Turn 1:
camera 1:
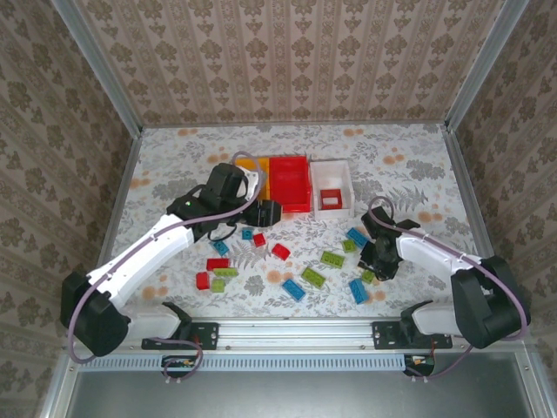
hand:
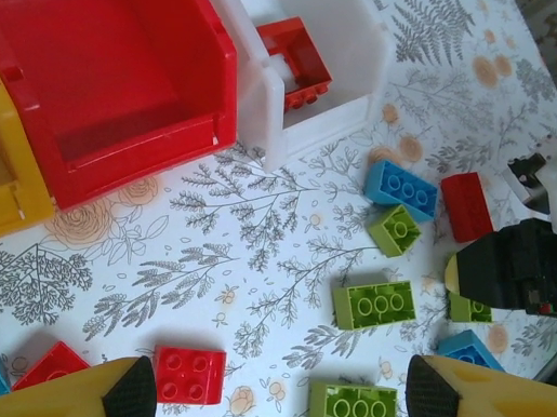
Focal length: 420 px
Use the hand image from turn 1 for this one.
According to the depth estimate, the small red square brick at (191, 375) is 24.9 cm from the camera.
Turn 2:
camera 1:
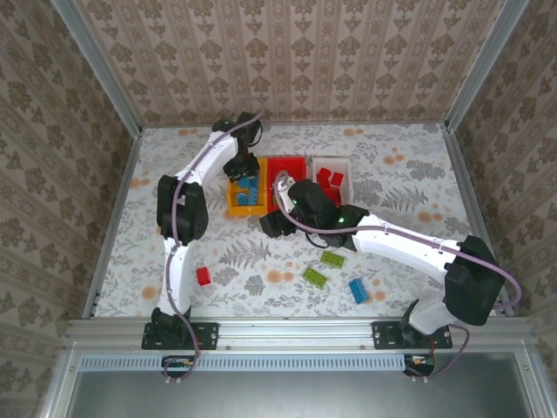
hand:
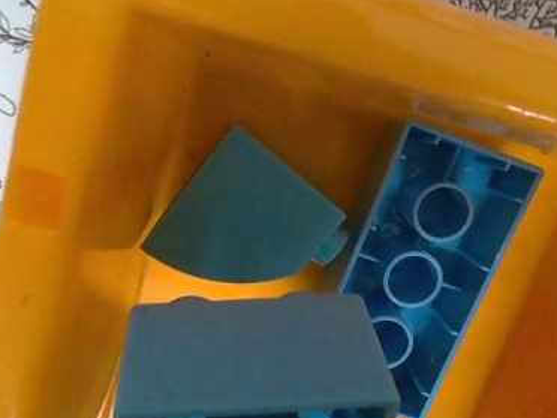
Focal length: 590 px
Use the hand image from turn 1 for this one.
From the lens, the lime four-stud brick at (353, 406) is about 29.2 cm away.
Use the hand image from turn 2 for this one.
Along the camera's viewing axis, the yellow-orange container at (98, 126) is 7.1 cm out.
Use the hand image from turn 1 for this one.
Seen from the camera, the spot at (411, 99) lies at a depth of 42.8 cm.
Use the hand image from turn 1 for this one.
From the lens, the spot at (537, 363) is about 42.3 cm away.
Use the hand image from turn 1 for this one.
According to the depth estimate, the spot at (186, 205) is 29.4 cm from the camera.
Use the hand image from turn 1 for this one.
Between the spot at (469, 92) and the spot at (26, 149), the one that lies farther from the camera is the spot at (469, 92).
